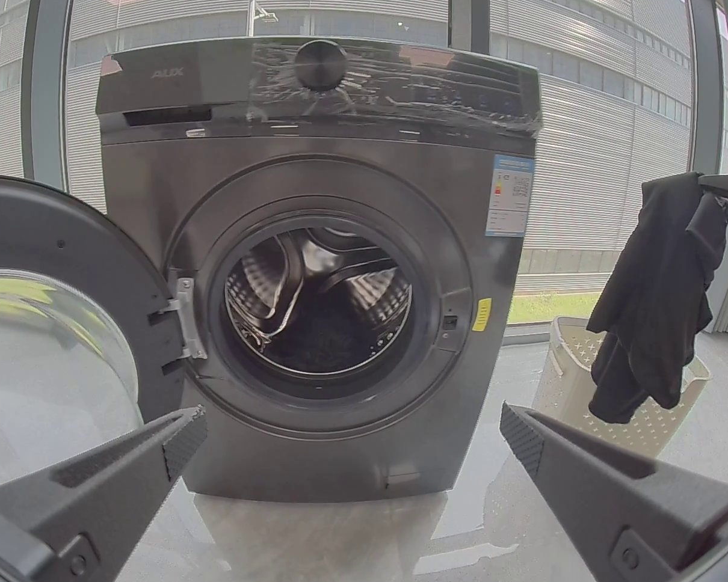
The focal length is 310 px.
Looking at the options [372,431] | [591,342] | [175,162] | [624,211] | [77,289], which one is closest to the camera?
[77,289]

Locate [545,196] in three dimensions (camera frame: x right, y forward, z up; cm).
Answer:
(71.0, 108.3, 35.1)

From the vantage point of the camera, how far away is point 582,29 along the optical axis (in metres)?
0.810

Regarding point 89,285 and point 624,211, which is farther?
point 624,211

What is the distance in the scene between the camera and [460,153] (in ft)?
1.175

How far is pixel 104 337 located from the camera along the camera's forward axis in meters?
0.275

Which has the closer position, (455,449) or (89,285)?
(89,285)

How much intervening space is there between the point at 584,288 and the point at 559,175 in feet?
1.914

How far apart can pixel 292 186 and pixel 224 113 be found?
119 mm

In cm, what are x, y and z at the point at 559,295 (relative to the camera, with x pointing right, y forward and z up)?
(89.4, 130.6, -3.8)

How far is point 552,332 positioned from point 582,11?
4.093 ft

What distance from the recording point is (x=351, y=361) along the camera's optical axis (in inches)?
22.79

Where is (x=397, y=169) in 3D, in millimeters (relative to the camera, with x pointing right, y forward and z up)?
(42, 360, 146)

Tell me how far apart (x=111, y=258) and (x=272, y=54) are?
295mm

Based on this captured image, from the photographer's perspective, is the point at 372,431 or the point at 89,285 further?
the point at 372,431

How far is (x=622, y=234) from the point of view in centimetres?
121.8

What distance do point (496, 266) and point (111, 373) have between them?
0.487 meters

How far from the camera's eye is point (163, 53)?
265mm

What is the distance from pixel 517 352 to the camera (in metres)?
1.218

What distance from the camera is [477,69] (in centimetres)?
32.0

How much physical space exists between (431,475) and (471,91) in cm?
69.7

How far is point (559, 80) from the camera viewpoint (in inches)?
35.38

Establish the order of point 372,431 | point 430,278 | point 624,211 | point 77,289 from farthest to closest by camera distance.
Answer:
point 624,211 → point 372,431 → point 430,278 → point 77,289
